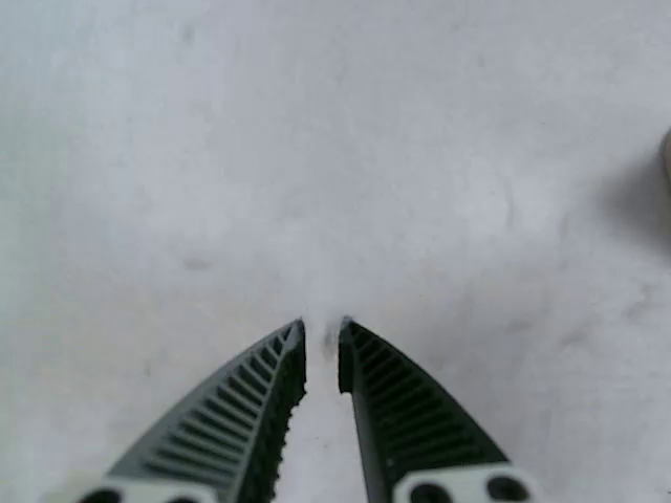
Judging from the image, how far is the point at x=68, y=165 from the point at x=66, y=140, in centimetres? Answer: Roughly 0.9cm.
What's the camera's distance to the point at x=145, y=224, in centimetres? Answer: Maybe 16.8cm.
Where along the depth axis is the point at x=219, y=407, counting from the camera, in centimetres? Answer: Maybe 9.5cm.
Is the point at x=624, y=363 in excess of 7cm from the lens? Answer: Yes
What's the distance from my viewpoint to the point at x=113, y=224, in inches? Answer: Close to 6.6in.
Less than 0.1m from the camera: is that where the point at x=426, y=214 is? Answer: No
